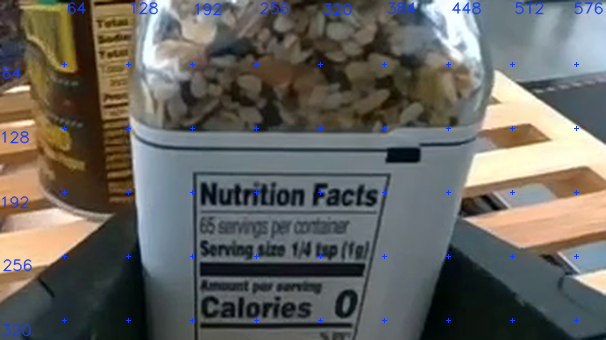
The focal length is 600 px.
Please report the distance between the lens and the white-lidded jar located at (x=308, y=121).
67 millimetres
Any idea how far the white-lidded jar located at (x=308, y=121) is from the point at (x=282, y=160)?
6 millimetres
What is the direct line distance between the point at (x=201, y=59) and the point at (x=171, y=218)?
21 millimetres
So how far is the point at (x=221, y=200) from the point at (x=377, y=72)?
23 millimetres
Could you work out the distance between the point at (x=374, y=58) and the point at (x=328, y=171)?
14 millimetres
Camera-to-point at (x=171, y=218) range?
72 millimetres
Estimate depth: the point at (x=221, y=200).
71 millimetres
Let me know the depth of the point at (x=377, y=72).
65 millimetres
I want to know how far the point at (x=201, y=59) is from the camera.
62 millimetres
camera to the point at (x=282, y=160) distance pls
69 millimetres
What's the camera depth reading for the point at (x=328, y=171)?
70 millimetres
